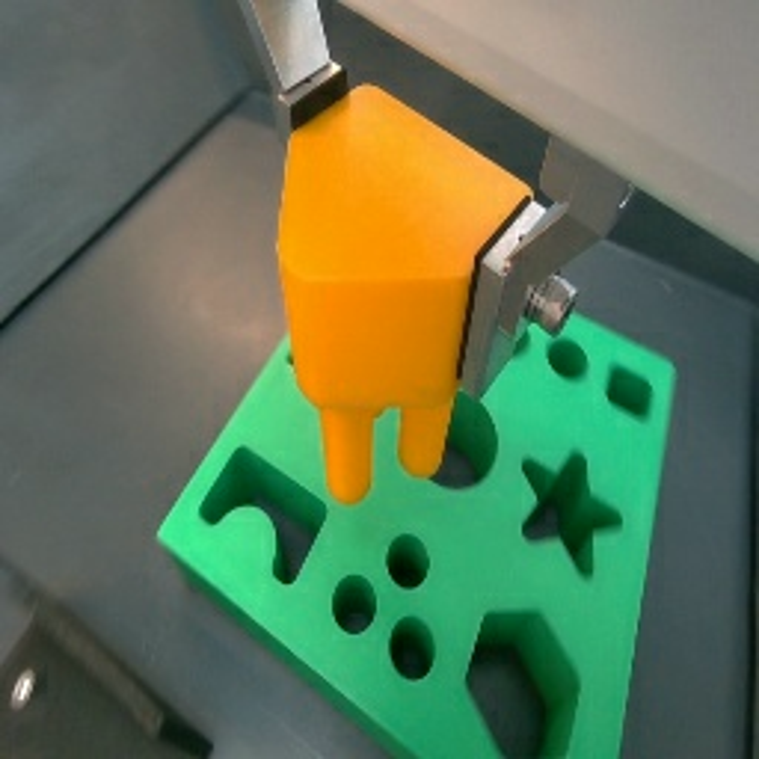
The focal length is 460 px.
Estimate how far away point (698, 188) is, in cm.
6.3
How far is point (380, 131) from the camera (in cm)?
13.4
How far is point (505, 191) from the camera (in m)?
0.121
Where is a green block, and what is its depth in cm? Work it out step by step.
Position in the image: (395, 606)
Edge pixels: (185, 490), (645, 560)
Size in pixels = sqrt((645 - 185)**2 + (560 - 490)**2) = 465 px
Real size ~ 24.9 cm
Depth = focal length * real size / size in pixels = 460 * 24.9 / 465 = 24.6 cm
